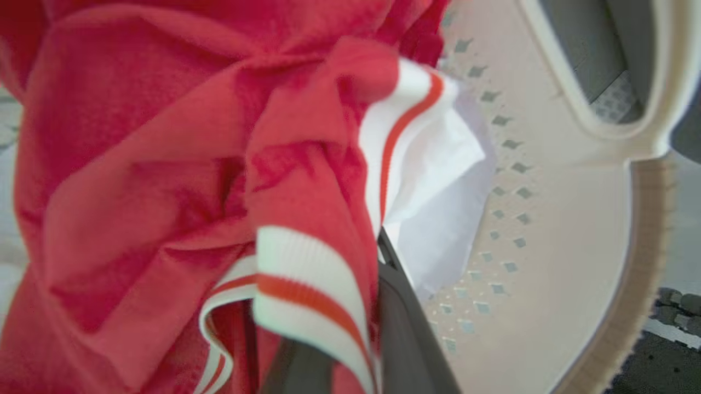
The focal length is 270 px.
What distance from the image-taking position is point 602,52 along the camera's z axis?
23.5 cm

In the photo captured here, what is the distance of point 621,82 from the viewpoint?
24.1 centimetres

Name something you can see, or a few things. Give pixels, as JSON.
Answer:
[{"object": "red cloth", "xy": [165, 164]}, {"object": "perforated basket wall", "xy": [575, 219]}]
